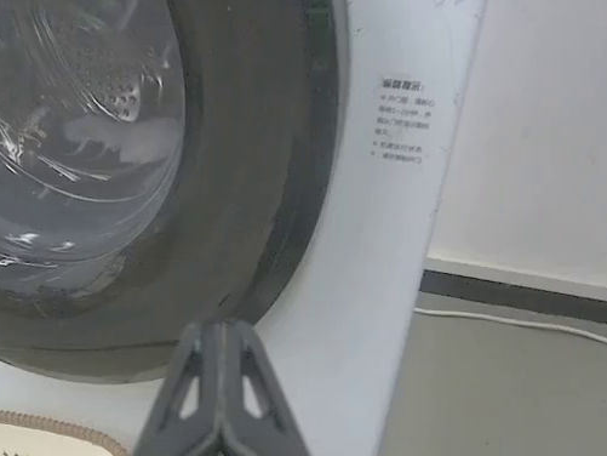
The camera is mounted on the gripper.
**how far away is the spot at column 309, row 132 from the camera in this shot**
31.6 cm

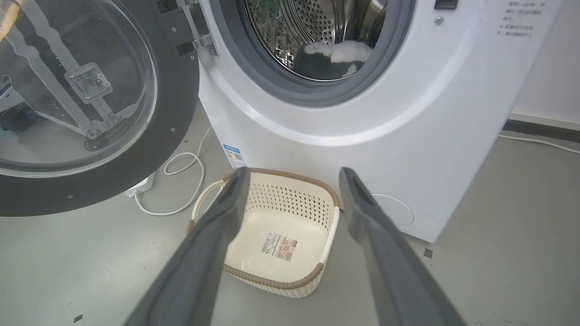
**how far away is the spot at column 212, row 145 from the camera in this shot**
95.8 cm

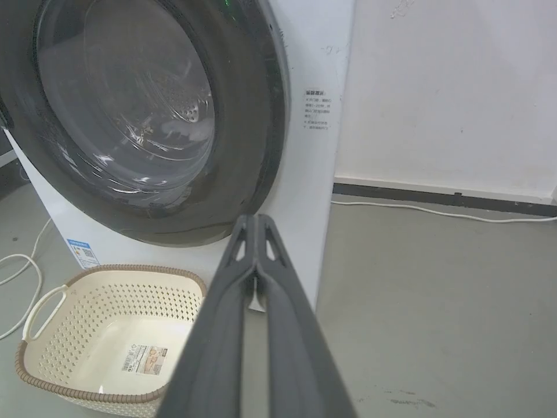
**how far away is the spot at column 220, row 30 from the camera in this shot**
28.0 cm

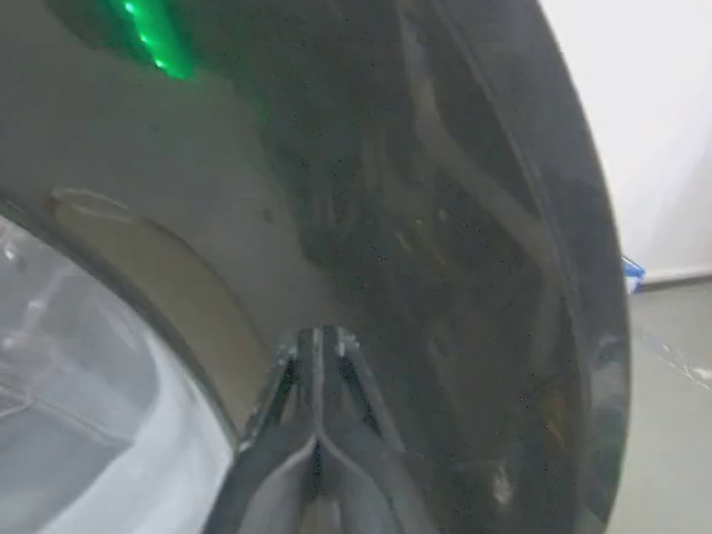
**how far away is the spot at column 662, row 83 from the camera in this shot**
174.2 cm

